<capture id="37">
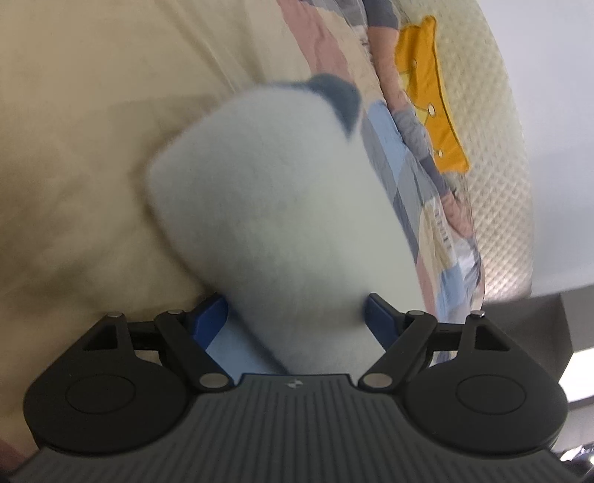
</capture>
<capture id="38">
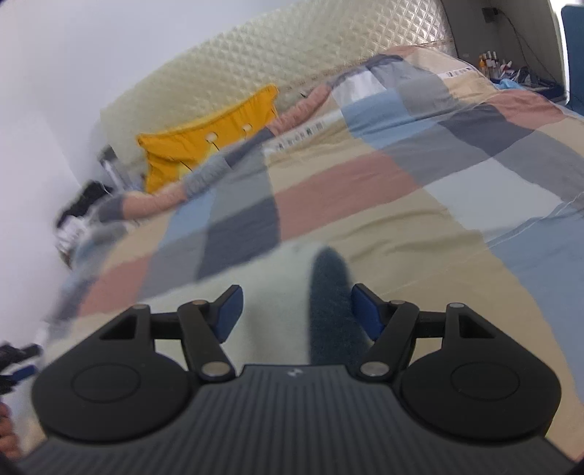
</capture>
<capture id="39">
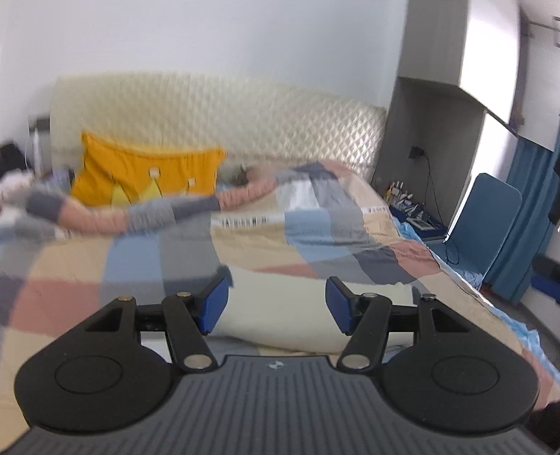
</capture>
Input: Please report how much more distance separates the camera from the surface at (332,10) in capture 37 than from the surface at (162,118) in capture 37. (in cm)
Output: 32.3 cm
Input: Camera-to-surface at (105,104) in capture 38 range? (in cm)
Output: 110.0 cm
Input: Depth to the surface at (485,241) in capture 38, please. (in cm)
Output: 25.5 cm
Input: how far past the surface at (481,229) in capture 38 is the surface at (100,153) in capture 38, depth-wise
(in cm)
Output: 96.1 cm
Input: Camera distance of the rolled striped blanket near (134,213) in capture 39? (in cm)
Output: 78.6 cm
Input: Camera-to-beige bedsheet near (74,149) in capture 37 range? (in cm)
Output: 9.8 cm
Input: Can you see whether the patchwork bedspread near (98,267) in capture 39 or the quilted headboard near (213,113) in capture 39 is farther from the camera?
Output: the quilted headboard
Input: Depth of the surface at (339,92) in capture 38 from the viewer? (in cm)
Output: 76.9 cm
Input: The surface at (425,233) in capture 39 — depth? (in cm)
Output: 141.6 cm
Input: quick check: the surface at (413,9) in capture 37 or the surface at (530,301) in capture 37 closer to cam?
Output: the surface at (413,9) in capture 37
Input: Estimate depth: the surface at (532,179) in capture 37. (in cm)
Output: 98.1 cm
